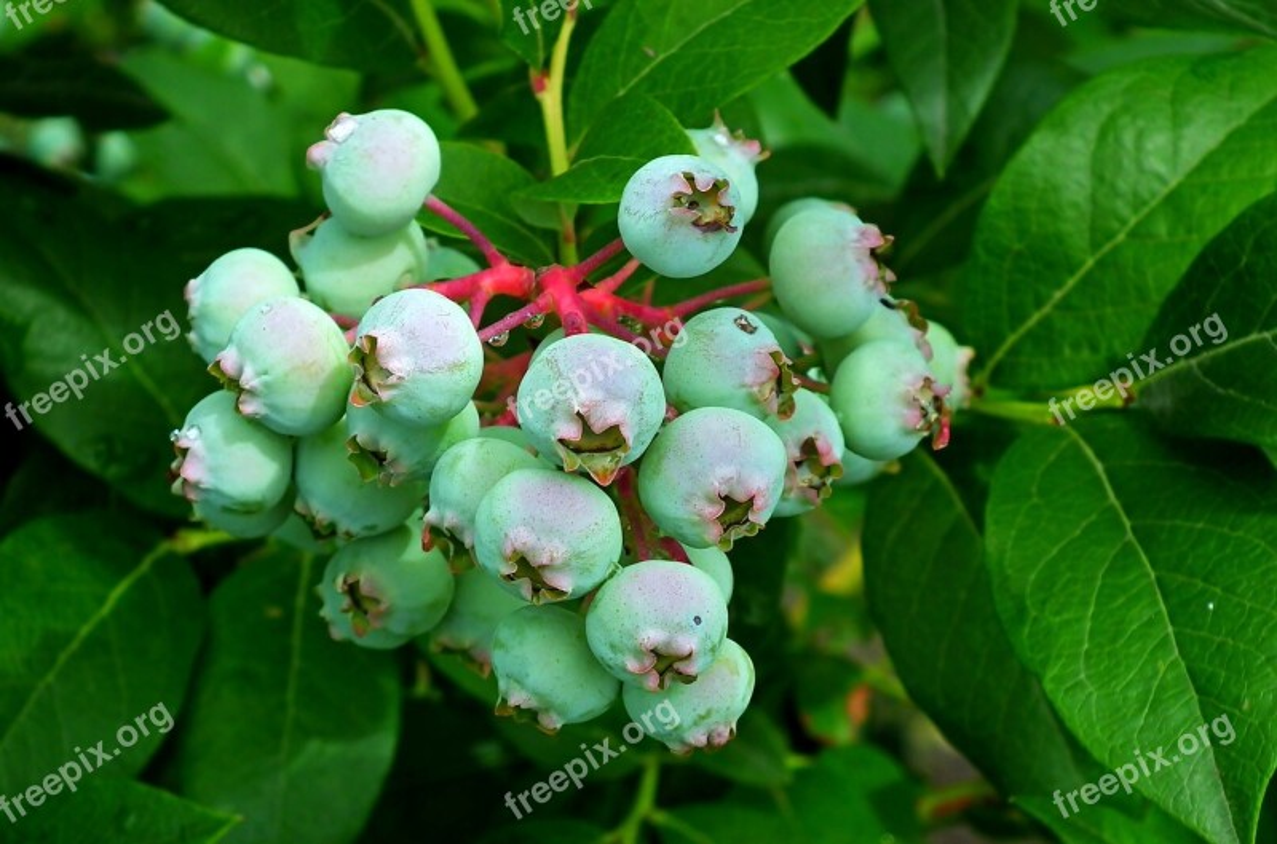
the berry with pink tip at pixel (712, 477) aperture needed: 12 mm
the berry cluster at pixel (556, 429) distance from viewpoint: 161 mm
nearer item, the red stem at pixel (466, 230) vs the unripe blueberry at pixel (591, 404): the unripe blueberry
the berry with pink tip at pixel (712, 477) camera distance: 164 mm
